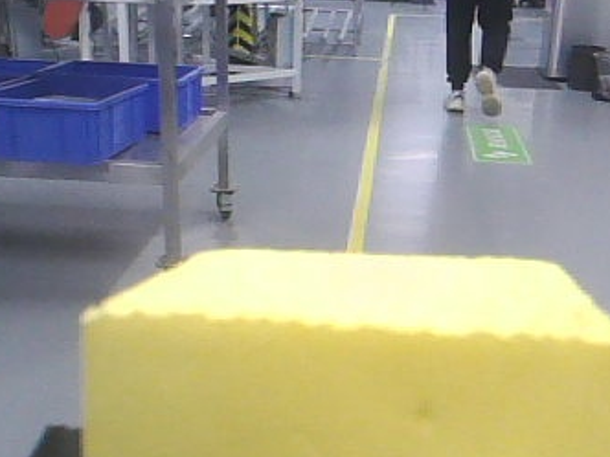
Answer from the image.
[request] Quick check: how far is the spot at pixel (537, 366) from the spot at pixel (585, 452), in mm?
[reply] 9 mm
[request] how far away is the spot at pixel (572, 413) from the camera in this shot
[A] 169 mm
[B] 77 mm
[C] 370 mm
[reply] [B]
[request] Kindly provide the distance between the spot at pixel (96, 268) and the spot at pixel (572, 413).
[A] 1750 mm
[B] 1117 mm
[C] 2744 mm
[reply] [C]
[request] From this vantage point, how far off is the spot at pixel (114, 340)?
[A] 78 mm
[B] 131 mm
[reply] [A]
